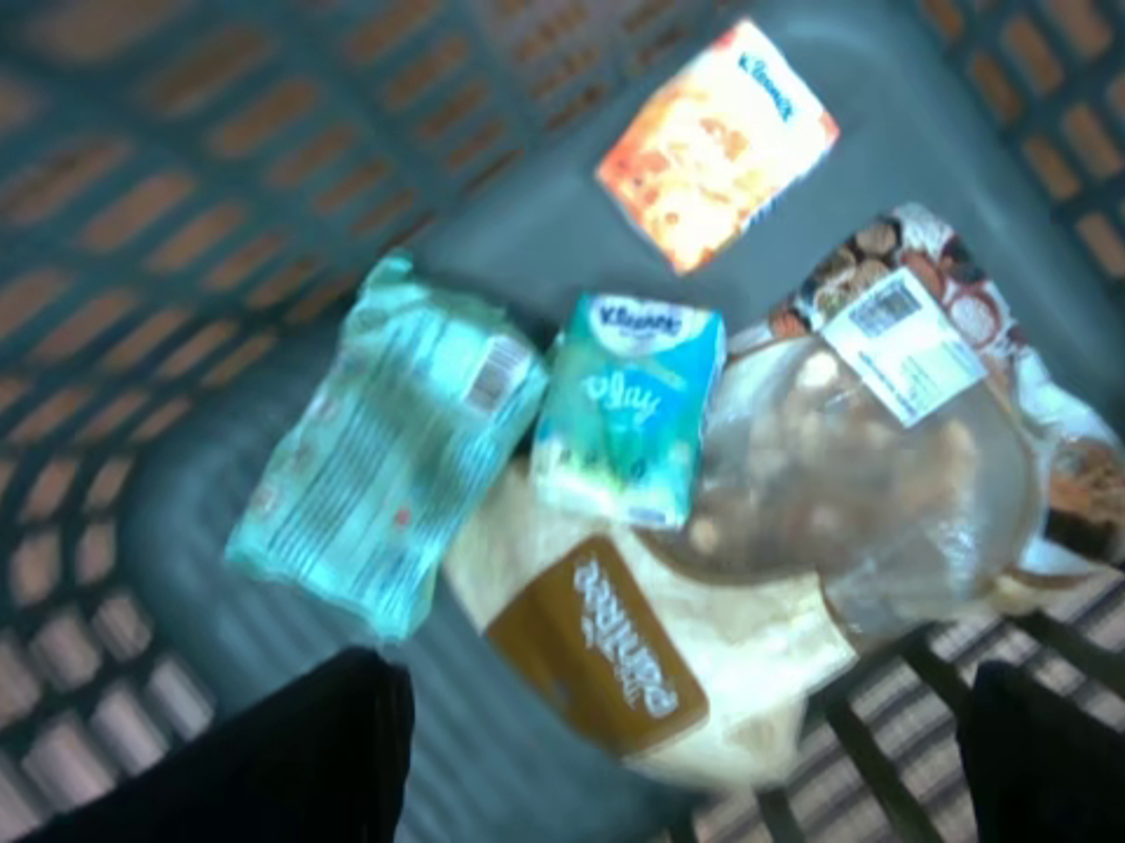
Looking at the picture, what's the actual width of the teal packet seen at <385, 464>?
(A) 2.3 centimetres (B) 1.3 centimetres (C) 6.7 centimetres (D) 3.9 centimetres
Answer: C
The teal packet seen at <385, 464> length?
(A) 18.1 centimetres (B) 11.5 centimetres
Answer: B
